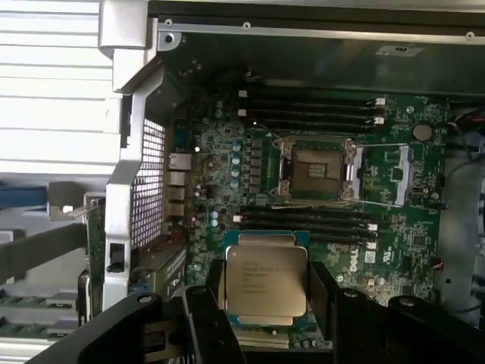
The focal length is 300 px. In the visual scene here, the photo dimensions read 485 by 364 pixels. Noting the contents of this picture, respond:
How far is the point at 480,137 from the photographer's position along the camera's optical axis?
343mm

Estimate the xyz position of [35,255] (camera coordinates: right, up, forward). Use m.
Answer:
(-0.200, -0.068, 0.287)

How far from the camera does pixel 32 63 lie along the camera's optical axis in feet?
1.215

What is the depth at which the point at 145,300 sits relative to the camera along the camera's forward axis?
0.097 meters

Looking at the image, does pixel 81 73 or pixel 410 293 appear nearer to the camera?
pixel 410 293

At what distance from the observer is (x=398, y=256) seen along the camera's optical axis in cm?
33.9

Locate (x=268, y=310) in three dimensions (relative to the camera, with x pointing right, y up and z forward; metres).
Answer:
(0.012, -0.058, 0.138)

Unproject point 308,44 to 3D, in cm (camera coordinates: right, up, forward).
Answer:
(4.6, 9.7, 20.4)

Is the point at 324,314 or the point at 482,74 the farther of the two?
the point at 482,74

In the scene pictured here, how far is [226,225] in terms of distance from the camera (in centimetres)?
34.5

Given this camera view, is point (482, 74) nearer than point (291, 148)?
Yes

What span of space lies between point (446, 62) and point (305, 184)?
16.9 centimetres

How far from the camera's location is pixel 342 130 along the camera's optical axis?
0.332 meters

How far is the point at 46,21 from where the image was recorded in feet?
1.209

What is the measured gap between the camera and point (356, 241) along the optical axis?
1.103 feet

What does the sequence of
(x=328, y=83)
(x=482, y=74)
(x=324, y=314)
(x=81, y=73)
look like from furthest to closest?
(x=81, y=73) > (x=328, y=83) > (x=482, y=74) > (x=324, y=314)

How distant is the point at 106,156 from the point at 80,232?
9.9cm

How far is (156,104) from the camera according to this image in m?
0.248

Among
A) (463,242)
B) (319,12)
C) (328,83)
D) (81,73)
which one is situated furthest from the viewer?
(81,73)

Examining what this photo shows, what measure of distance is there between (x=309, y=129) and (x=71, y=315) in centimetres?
36.8

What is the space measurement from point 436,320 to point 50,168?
1.384 ft

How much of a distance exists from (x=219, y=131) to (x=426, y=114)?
0.235 meters

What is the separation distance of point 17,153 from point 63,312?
0.210 m
